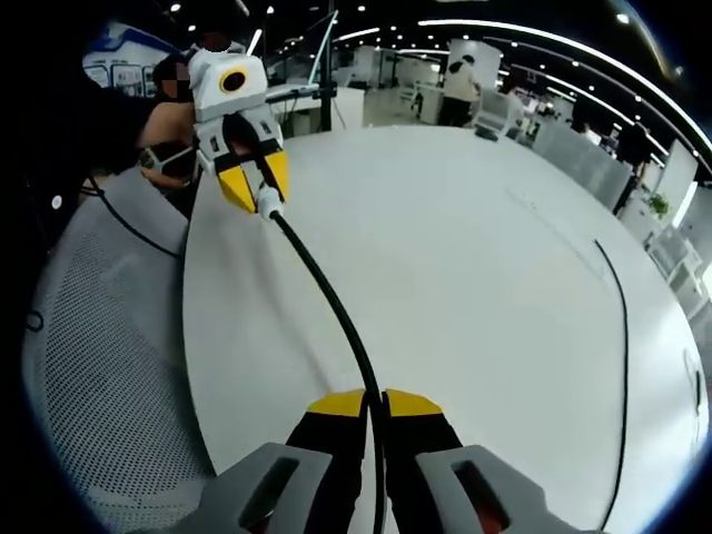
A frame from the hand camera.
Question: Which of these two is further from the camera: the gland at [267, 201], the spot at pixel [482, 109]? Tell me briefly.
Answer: Probably the spot at pixel [482, 109].

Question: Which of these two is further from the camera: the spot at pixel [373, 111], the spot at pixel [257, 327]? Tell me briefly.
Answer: Probably the spot at pixel [373, 111].

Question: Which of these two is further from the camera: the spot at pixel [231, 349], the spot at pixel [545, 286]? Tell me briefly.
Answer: Probably the spot at pixel [545, 286].

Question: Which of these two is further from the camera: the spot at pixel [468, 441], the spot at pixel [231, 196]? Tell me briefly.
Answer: Probably the spot at pixel [231, 196].

